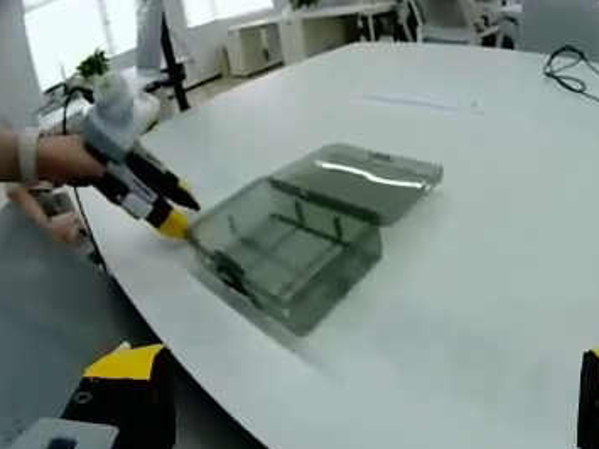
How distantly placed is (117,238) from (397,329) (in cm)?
39.5

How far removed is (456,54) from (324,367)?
3.286ft

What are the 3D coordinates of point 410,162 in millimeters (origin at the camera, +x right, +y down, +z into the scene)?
(124, -69, 381)

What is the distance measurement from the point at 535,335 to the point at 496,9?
9.206ft

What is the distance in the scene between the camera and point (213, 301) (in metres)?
0.327

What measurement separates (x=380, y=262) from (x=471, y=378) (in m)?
0.139

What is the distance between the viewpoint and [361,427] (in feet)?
0.657

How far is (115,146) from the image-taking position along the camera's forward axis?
1.061 feet

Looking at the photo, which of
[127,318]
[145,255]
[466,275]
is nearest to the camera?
[466,275]

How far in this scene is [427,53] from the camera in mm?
963

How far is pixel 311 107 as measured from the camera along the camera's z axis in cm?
70.6

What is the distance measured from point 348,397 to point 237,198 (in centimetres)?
23.3

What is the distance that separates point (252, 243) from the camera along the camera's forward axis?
38.0 centimetres

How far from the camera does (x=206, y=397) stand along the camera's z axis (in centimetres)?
25.4

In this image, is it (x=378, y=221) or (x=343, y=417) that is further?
(x=378, y=221)

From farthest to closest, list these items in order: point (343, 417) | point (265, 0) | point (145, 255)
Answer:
point (265, 0)
point (145, 255)
point (343, 417)

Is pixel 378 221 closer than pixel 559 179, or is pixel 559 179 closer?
pixel 378 221

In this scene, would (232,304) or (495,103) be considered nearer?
(232,304)

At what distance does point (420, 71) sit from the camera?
799mm

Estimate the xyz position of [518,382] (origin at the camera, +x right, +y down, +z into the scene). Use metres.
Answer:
(0.138, 0.110, 0.187)

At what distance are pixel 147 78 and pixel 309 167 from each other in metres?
0.806

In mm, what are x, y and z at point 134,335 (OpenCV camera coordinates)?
(-169, 110, 319)

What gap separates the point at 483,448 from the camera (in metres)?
0.163
